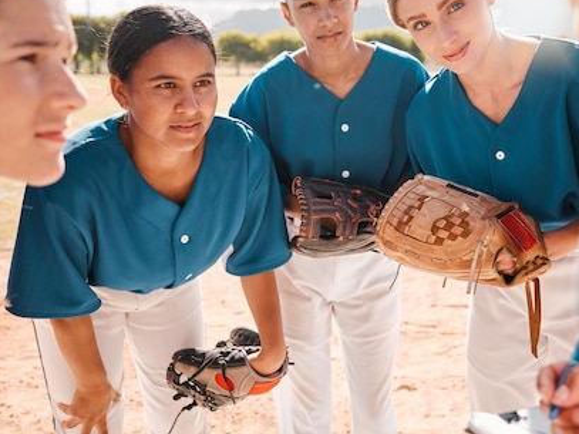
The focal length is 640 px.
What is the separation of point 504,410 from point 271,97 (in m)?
1.71

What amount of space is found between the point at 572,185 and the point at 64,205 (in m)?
1.86

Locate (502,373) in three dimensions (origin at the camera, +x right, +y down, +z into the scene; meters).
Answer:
(0.86, 0.63, 2.59)

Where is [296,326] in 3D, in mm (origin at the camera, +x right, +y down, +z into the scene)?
(36, 520, 3103)

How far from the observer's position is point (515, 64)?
2.48 meters

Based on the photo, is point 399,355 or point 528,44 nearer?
point 528,44

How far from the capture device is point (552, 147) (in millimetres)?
2372

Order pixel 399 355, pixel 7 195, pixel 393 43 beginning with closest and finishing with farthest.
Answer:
1. pixel 399 355
2. pixel 7 195
3. pixel 393 43

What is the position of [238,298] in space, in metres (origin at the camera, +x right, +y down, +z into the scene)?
(-0.46, 0.73, 5.91)

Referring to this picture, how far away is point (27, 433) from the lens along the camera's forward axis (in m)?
3.97

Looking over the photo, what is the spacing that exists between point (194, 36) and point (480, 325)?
64.4 inches

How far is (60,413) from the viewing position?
265 centimetres

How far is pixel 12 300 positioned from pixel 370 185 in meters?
1.60

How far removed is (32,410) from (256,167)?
256 centimetres

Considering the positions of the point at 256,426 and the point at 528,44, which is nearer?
the point at 528,44

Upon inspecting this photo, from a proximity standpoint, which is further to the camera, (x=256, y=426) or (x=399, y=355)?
(x=399, y=355)

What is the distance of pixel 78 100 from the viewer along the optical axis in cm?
144

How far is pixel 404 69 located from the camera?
3.03 meters

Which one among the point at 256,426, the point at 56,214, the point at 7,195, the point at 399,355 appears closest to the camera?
the point at 56,214

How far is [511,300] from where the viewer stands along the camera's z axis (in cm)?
259

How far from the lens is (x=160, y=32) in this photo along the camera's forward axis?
2415 mm

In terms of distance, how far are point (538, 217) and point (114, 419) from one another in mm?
1911

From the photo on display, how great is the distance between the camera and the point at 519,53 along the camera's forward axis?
2.50 m
